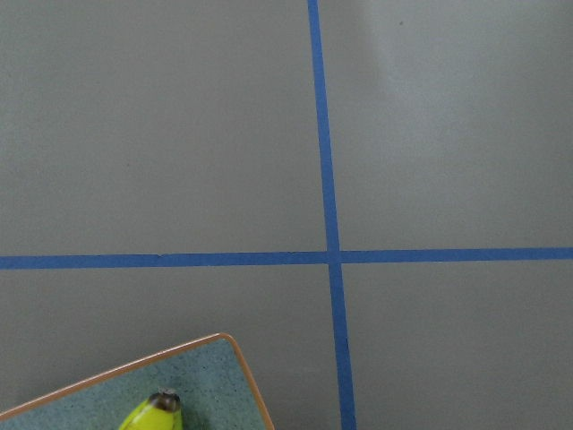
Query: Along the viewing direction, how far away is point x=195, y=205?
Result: 334 mm.
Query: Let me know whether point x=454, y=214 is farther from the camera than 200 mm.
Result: Yes.
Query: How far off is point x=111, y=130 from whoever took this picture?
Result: 355 mm.
